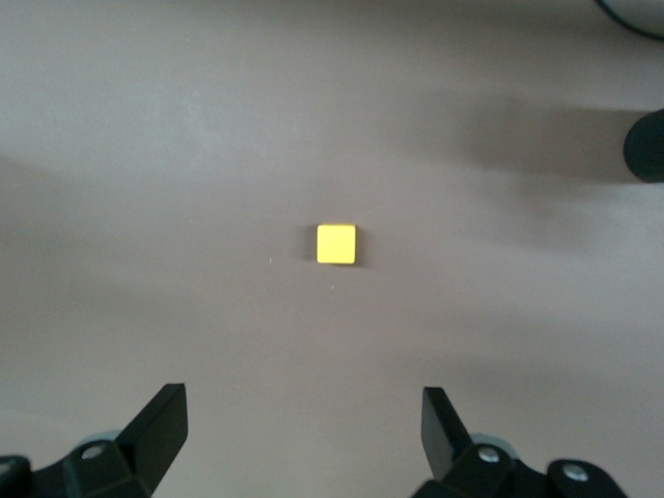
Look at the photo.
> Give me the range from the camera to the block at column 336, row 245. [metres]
The camera is 0.533 m from the block at column 336, row 245.
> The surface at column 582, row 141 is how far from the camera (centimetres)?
The surface at column 582, row 141 sits about 54.6 cm away.
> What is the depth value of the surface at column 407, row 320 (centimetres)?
59.2 cm, roughly.
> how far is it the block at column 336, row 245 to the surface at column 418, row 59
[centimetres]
Approximately 28.0 cm.
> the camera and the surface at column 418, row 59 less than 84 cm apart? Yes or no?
Yes.
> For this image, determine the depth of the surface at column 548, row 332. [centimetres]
Its depth is about 58.0 cm.
